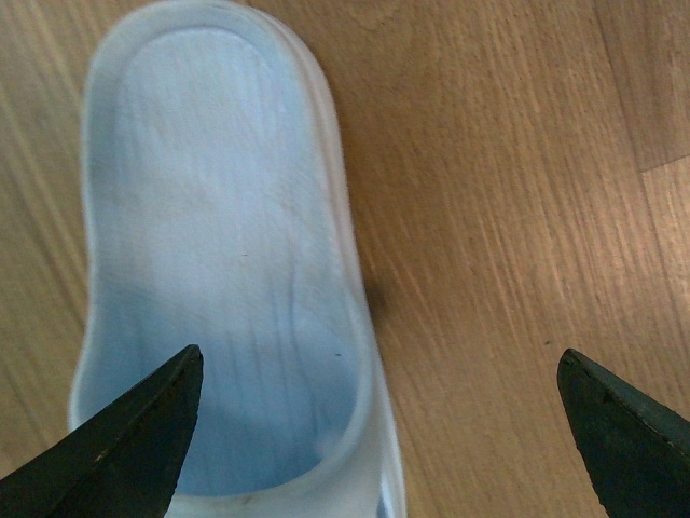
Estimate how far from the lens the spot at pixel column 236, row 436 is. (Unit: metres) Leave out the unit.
0.155
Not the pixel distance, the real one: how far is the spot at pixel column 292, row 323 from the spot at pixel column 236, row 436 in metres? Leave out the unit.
0.047
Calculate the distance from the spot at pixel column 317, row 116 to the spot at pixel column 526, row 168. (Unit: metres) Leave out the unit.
0.074
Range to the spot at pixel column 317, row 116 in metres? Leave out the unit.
0.144
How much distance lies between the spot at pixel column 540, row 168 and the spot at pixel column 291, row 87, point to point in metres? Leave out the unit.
0.089
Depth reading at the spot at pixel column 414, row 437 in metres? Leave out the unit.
0.160
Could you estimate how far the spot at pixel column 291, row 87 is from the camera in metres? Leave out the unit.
0.142
